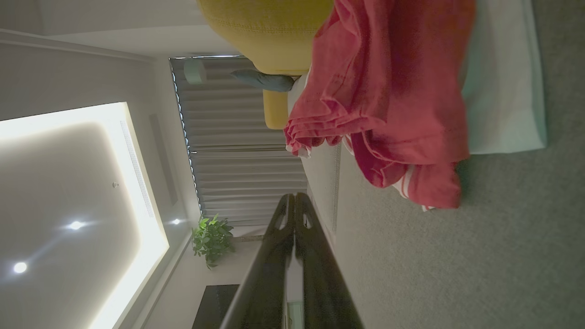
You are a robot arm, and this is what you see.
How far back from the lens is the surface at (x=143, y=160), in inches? 119.9
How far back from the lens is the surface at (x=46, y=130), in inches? 71.4
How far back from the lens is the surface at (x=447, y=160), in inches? 4.8
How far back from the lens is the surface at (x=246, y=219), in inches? 174.9
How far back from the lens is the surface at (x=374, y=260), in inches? 10.6
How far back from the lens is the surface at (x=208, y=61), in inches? 131.2
